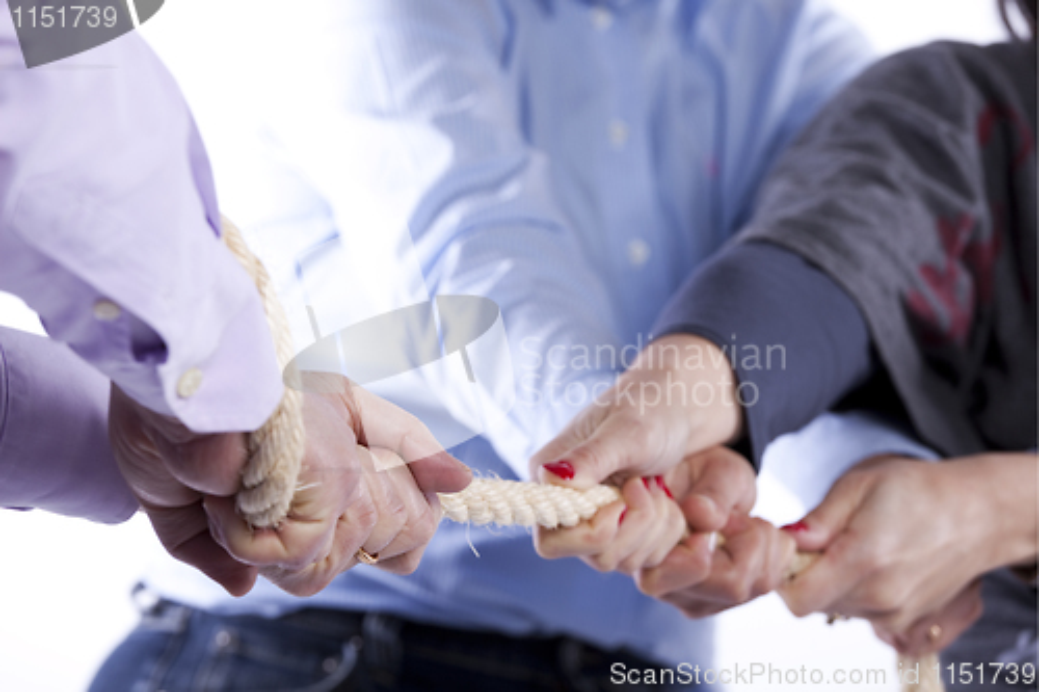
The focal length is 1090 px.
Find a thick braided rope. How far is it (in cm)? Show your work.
Pixel: (281, 424)
Edge pixels: (237, 229), (275, 526)
Size in the image = sqrt((275 - 237)^2 + (526 - 229)^2) = 299 px
True size ≈ 12.5 cm
Distance from the camera = focal length * true size / size in the image = 1090 * 12.5 / 299 = 45.6 cm
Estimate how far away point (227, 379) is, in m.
0.435
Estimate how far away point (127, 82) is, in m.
0.402
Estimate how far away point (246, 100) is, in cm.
47.7
